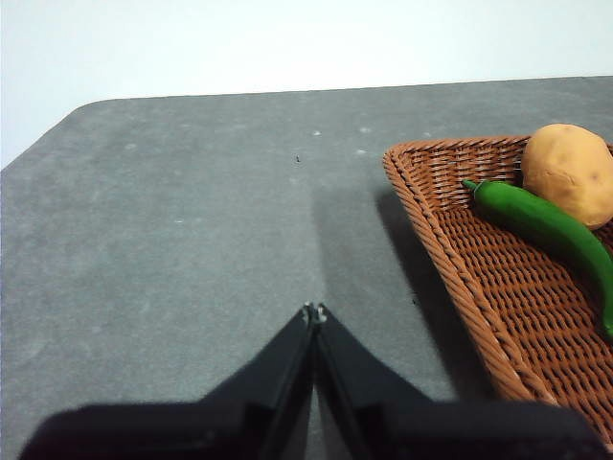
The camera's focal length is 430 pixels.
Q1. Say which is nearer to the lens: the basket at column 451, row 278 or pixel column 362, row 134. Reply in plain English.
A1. Of the basket at column 451, row 278 and pixel column 362, row 134, the one in front from the camera's view is the basket at column 451, row 278.

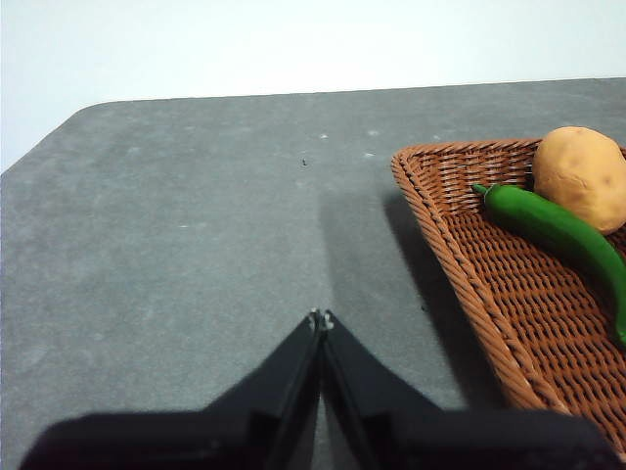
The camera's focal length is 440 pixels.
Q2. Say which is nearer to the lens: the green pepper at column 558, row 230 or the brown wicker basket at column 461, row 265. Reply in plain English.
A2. Of the green pepper at column 558, row 230 and the brown wicker basket at column 461, row 265, the one in front from the camera's view is the brown wicker basket.

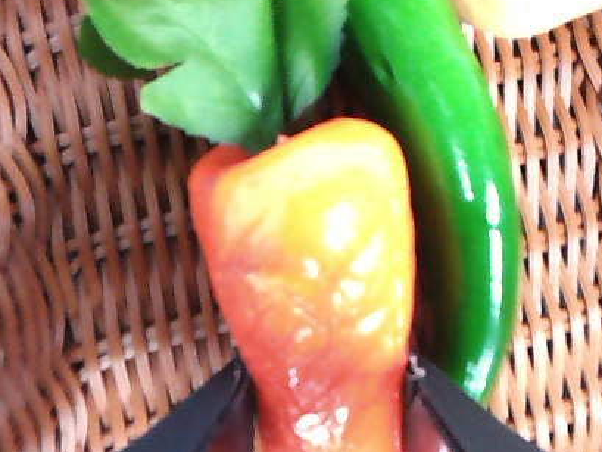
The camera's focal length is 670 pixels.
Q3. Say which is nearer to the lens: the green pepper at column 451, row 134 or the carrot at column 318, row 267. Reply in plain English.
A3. Of the green pepper at column 451, row 134 and the carrot at column 318, row 267, the one in front from the camera's view is the carrot.

